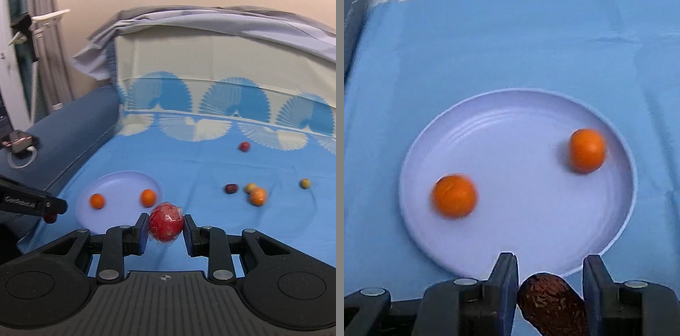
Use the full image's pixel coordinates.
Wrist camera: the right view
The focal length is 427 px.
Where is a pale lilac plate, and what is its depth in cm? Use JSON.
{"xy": [428, 151], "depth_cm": 37.4}
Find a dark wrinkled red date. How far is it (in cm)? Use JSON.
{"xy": [554, 311], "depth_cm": 13.0}
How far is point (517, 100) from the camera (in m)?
0.409
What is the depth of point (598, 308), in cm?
10.3
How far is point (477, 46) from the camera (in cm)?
48.9
